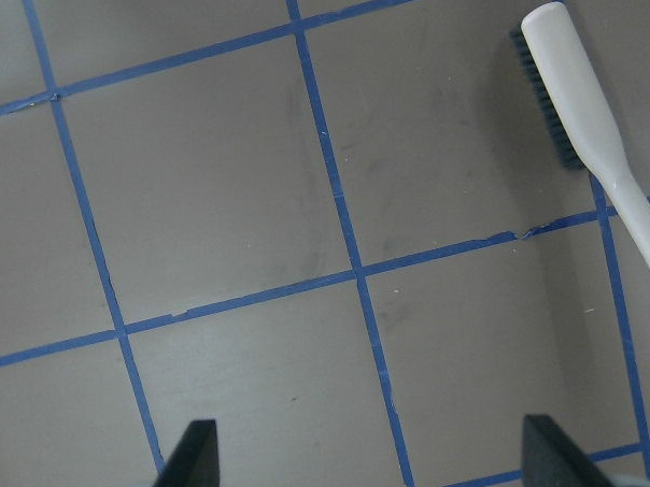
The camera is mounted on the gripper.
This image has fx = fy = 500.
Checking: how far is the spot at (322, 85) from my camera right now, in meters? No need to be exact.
About 0.47 meters.
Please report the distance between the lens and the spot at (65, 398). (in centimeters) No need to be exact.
About 51 centimeters.
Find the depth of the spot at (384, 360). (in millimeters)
About 494 millimeters.
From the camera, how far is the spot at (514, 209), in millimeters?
About 472 millimeters.
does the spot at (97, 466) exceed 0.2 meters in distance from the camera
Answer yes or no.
Yes.
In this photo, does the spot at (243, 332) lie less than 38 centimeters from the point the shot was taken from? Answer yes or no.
No.
